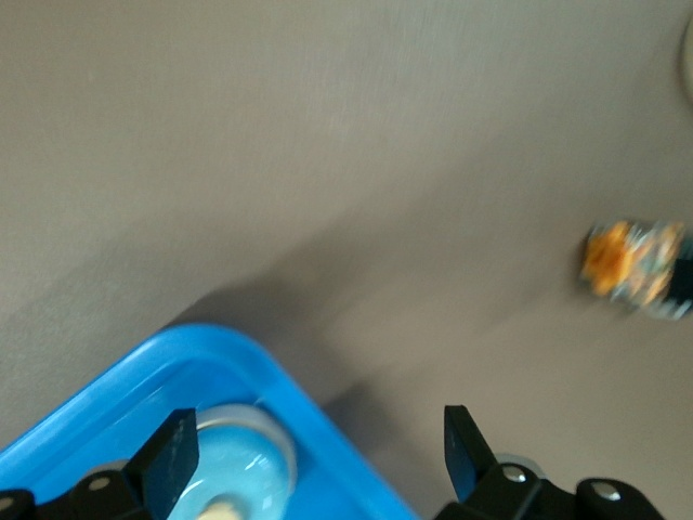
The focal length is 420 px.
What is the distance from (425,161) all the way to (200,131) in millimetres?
101

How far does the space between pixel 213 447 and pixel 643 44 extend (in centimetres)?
26.8

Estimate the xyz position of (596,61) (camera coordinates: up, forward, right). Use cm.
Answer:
(9.4, 19.5, 11.6)

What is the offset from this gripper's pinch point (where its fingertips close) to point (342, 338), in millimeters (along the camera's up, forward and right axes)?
(22, 43, 8)

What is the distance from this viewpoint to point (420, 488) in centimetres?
22.9

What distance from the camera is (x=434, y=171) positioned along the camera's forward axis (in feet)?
0.643

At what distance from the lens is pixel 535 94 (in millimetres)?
195

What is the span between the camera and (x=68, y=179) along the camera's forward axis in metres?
0.177

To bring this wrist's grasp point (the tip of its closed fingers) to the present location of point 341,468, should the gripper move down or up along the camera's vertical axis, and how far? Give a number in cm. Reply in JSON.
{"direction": "down", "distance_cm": 3.2}

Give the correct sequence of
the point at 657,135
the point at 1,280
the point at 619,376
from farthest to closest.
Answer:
the point at 619,376 > the point at 657,135 > the point at 1,280

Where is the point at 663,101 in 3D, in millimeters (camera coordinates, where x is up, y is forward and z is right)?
(78, 203, 154)

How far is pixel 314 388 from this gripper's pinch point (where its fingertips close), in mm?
46

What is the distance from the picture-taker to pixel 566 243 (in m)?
0.211

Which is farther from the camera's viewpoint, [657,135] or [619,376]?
[619,376]

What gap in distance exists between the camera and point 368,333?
0.207m

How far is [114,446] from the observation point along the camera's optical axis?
198 mm

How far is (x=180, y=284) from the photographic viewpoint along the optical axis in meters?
0.191

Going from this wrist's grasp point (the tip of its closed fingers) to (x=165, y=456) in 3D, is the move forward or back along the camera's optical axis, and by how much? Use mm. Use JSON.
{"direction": "back", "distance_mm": 42}

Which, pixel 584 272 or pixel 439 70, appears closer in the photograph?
pixel 439 70

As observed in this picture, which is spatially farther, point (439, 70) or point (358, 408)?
point (358, 408)

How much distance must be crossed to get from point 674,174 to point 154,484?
10.31 inches

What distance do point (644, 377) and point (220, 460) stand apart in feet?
0.749

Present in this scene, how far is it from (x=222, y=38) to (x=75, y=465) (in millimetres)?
207

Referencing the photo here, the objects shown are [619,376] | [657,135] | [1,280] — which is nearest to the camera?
[1,280]

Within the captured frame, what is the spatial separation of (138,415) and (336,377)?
0.095m

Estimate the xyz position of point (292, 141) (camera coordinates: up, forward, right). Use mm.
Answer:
(53, 186, -25)

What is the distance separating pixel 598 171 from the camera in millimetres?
206
